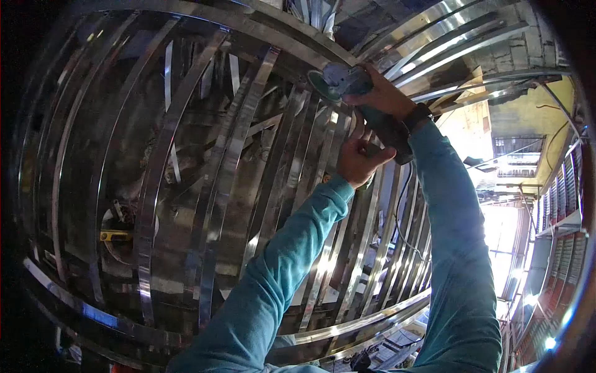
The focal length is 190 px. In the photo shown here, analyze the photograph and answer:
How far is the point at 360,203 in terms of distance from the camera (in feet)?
1.64

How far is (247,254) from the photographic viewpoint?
16.05 inches

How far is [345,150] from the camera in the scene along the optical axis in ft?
1.16

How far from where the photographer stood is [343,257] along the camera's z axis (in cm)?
50.8

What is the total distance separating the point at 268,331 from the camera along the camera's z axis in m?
0.20

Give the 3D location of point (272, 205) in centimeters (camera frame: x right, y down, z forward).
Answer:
(-6.2, 3.7, 40.6)

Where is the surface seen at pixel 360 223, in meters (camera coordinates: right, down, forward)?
(0.161, 0.098, 0.500)

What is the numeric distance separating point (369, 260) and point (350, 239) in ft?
0.36

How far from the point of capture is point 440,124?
1575 mm

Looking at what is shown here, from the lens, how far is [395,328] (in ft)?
2.19

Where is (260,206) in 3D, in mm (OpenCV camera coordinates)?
(-92, 41, 426)

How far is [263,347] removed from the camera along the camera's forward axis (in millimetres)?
179

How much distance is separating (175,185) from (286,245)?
97.2 cm

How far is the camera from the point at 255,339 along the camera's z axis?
0.18m
